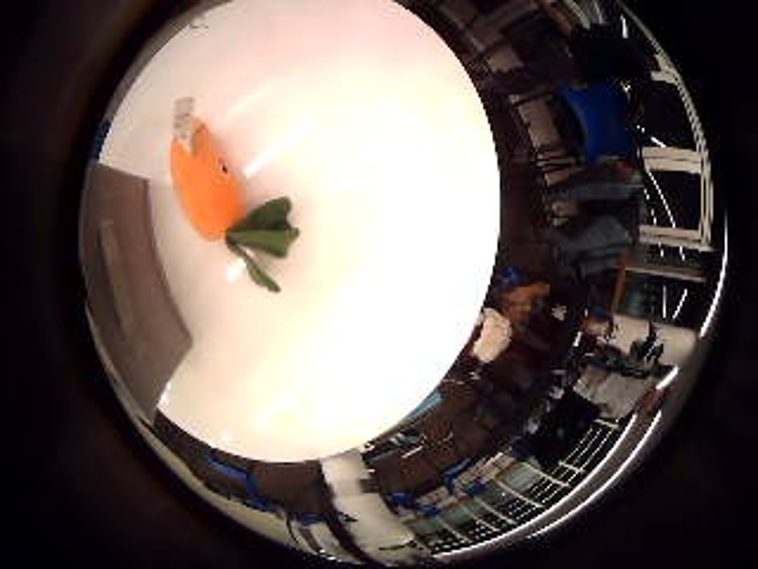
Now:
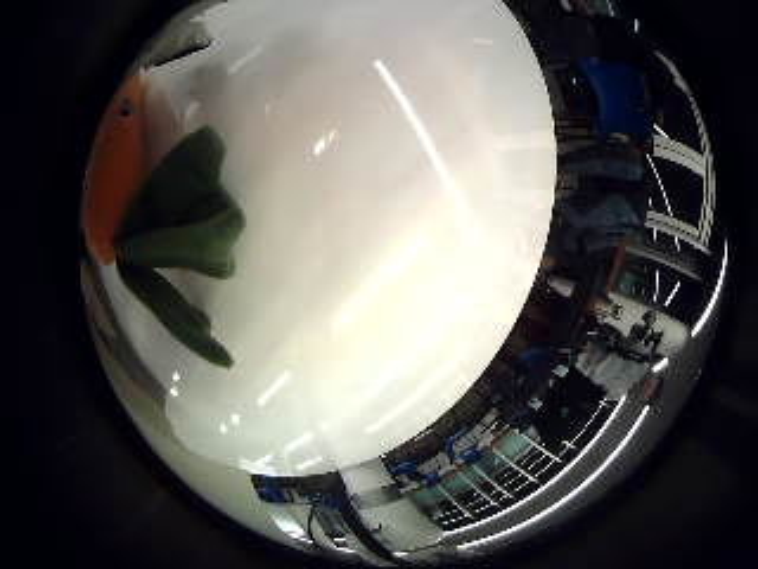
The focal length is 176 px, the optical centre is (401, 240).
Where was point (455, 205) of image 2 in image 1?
[397, 232]
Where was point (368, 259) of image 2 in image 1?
[348, 257]
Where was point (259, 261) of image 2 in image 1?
[299, 252]
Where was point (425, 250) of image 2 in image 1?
[379, 255]
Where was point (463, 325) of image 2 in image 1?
[413, 312]
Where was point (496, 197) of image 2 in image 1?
[428, 228]
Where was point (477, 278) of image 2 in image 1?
[419, 278]
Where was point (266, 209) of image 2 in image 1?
[305, 230]
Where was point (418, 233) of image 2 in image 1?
[374, 246]
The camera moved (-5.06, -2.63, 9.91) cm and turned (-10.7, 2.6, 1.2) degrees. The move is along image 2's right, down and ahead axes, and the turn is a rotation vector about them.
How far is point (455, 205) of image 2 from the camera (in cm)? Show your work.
Same point in image 1: (397, 232)
Lens distortion: small
Without the rotation = (397, 232) rotated by (10.7, -2.6, -1.2) degrees = (388, 199)
Shift in x = 388 - 455 = -67 px
Pixels from centre = 388 - 401 = -13 px
Depth = (focal length × move right - pixels from centre × move ahead) / shift = (176 × (-5.06) - (-13) × 9.91) / (-67) = (-890.56 - (-128.83)) / (-67) = -761.73 / (-67) = 11.4 cm
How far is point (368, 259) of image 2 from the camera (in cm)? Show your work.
Same point in image 1: (348, 257)
Lens distortion: small
Without the rotation = (348, 257) rotated by (10.7, -2.6, -1.2) degrees = (339, 225)
Shift in y = 225 - 259 = -34 px
Pixels from centre = 225 - 240 = -15 px
Depth = (focal length × move down - pixels from centre × move ahead) / shift = (176 × (-2.63) - (-15) × 9.91) / (-34) = (-462.88 - (-148.65)) / (-34) = -314.23 / (-34) = 9.2 cm
